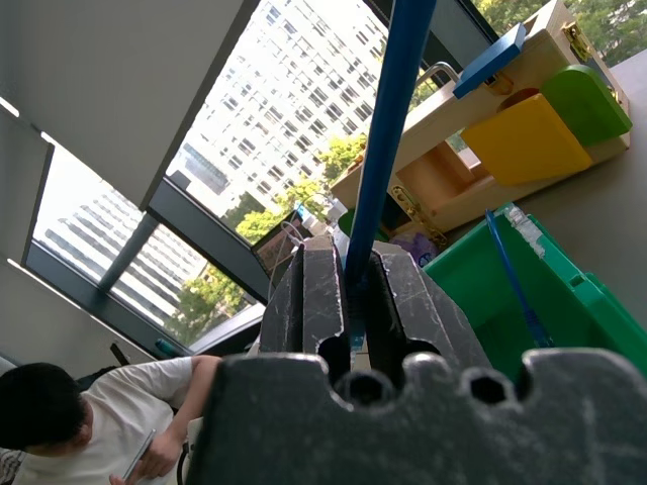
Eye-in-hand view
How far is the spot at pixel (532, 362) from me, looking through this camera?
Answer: 60 millimeters
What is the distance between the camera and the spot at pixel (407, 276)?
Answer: 80 millimeters
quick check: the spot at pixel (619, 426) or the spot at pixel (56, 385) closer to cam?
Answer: the spot at pixel (619, 426)
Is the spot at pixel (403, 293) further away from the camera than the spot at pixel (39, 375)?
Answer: no
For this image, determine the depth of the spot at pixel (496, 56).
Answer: 331 millimeters
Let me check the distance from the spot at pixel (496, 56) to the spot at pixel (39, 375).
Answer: 1150 millimeters
